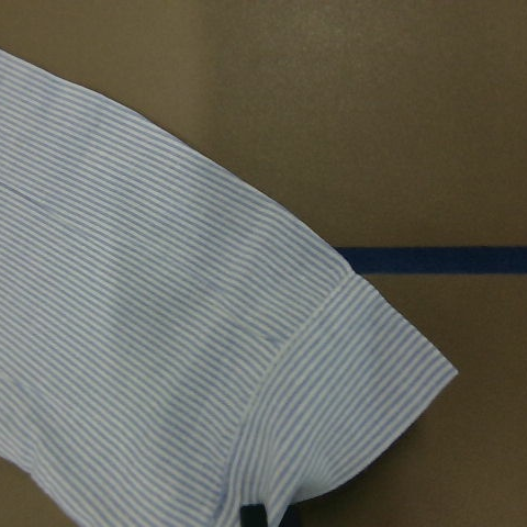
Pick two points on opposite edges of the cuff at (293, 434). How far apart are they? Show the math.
Actual span ≈ 8.9 cm
Edge pixels: (224, 505), (407, 321)
Span in the image = √((407 - 224)² + (505 - 321)²) = 260 px
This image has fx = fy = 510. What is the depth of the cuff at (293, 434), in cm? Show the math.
Depth = focal length · actual span / span in the image = 510 · 8.9 / 260 = 17.5 cm
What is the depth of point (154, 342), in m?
0.197
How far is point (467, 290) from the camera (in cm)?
18.5
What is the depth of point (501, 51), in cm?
18.4
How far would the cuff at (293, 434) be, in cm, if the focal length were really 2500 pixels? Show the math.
Depth = focal length · actual span / span in the image = 2500 · 8.9 / 260 = 85.6 cm
